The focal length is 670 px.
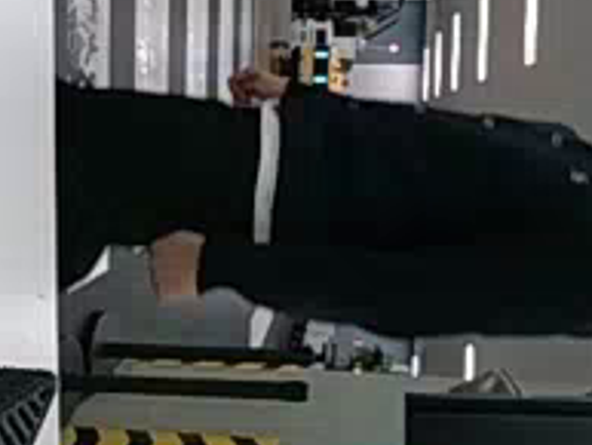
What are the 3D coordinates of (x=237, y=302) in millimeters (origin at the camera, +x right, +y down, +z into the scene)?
(-521, 704, 6059)

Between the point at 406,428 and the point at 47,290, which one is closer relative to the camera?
the point at 47,290

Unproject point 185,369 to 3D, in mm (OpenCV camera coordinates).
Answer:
(-501, 664, 3094)

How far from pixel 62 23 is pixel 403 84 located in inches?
274.67

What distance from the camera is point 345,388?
285.9 centimetres

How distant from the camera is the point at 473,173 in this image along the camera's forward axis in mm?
1027

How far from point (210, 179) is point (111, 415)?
1716mm

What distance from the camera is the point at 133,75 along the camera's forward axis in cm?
302.2

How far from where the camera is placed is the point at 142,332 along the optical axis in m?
3.376

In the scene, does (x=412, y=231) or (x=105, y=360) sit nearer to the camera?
(x=412, y=231)

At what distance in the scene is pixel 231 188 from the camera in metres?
1.052

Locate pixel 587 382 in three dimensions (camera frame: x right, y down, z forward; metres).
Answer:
(1.991, 1.084, 4.615)

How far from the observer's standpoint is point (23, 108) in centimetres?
56.4

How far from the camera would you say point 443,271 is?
97.3 cm

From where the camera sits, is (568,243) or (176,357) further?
(176,357)

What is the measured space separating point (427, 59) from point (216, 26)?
4.742 meters

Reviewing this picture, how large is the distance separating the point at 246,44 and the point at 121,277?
344.8 cm

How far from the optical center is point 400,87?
8.787 metres

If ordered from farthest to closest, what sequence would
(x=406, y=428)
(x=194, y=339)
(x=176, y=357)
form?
(x=194, y=339), (x=176, y=357), (x=406, y=428)

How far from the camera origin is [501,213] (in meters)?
1.017

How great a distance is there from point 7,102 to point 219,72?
4500mm

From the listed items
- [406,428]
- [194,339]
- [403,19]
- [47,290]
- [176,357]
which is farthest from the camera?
[403,19]

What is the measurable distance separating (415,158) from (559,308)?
1.010ft
